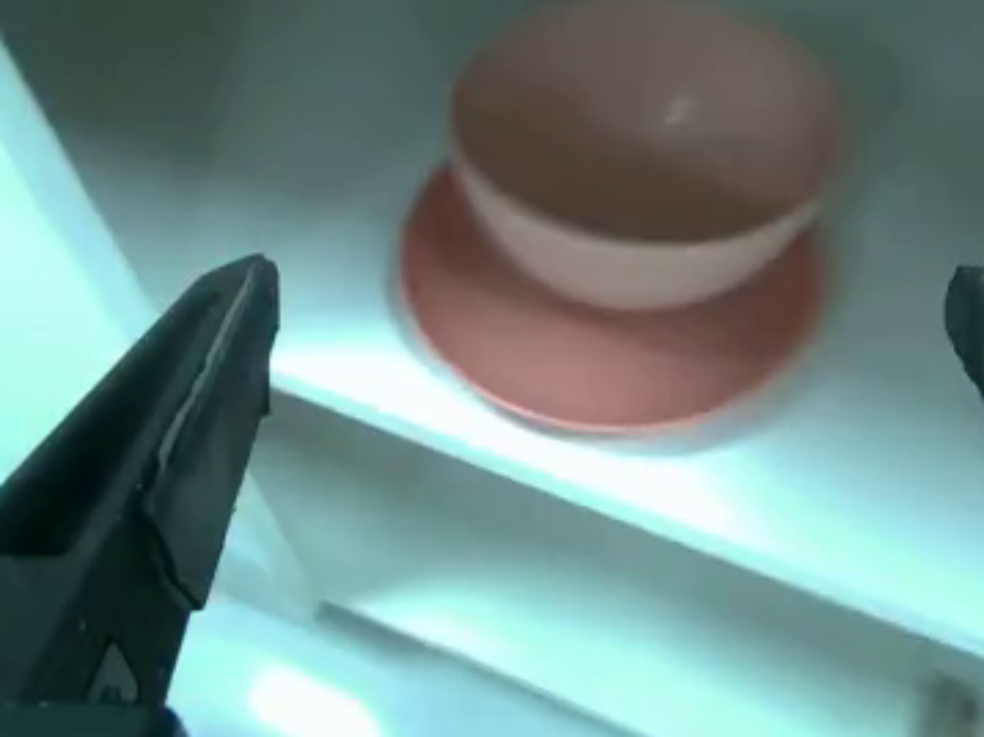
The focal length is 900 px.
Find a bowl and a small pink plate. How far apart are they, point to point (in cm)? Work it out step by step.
Bowl: at (625, 185), depth ≈ 40.1 cm
Small pink plate: at (595, 369), depth ≈ 34.7 cm
Difference in the image plane ≈ 8.1 cm
Depth difference = 40.1 − 34.7 = 5.4 cm
Straight-line distance = √(difference in the image plane² + depth difference²) = √(8.1² + 5.4²) = 9.7 cm
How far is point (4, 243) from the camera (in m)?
0.30
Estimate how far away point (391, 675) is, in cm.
67.5
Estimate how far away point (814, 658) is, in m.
0.55
